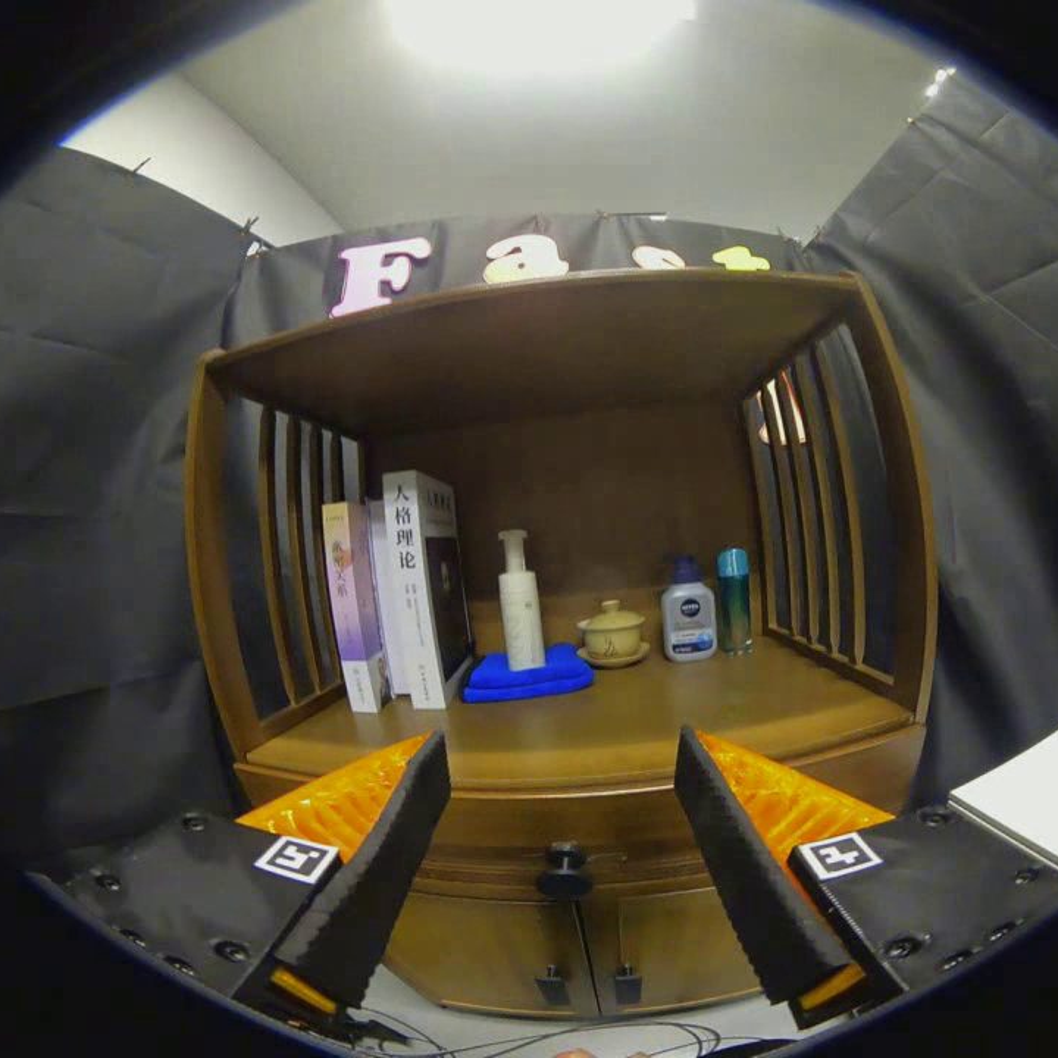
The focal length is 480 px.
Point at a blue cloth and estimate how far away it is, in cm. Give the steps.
Location: (494, 685)
Opposite edges: (467, 683), (586, 664)
Size in the image = sqrt((586 - 467)**2 + (683 - 664)**2) = 121 px
True size ~ 12.4 cm
Distance = focal length * true size / size in the image = 480 * 12.4 / 121 = 49.2 cm
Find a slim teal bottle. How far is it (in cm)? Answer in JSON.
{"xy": [736, 600], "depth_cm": 53.2}
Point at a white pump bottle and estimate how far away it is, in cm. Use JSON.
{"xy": [520, 612], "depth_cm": 52.4}
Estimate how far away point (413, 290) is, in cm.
112.6
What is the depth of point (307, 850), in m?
0.06
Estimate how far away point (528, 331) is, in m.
0.36
